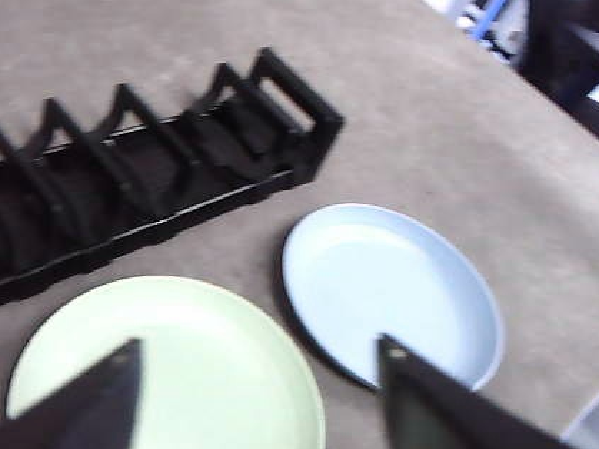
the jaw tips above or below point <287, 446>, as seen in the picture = above
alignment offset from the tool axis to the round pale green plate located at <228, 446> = left: 0.02 meters, then down: 0.21 meters
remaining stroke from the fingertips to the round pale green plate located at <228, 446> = 0.23 meters
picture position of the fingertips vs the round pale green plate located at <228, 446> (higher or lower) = higher
